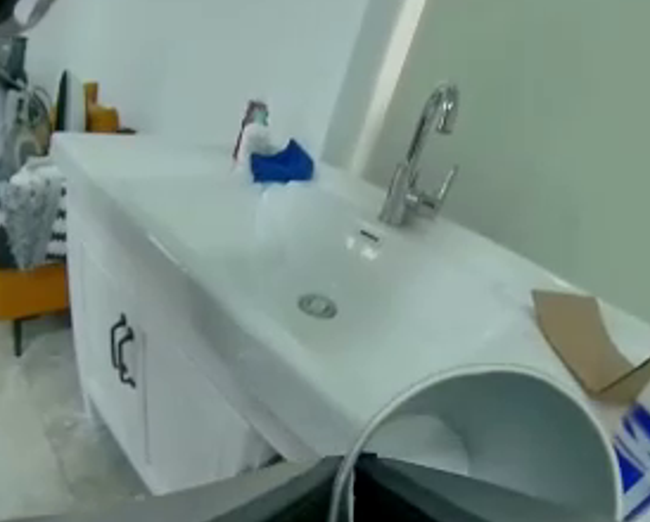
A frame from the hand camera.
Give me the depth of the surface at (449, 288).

I'd estimate 54 centimeters.

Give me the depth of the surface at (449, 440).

I'd estimate 12 centimeters.

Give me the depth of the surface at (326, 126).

I'd estimate 82 centimeters.

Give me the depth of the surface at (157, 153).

I'd estimate 70 centimeters.

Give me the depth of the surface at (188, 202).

I'd estimate 57 centimeters.

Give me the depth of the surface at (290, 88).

I'd estimate 87 centimeters.

